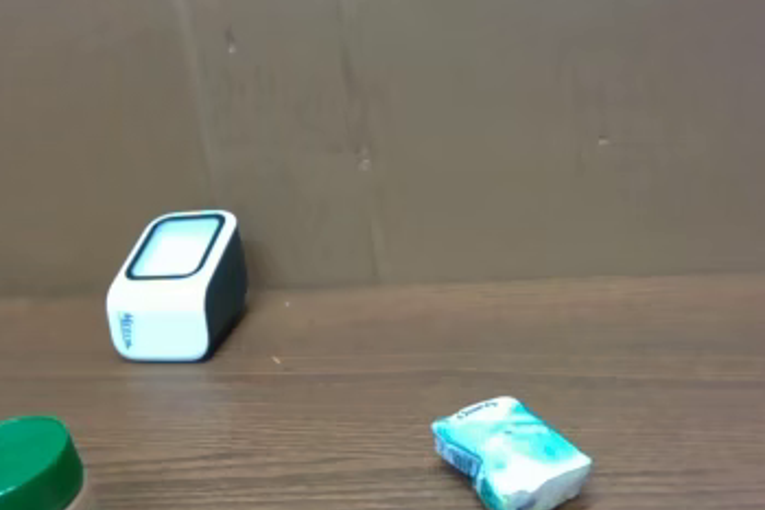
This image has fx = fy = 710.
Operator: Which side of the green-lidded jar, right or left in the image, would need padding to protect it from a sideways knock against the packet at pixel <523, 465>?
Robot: Right.
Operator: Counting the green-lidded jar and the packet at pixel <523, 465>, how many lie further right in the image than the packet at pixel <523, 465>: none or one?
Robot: None.
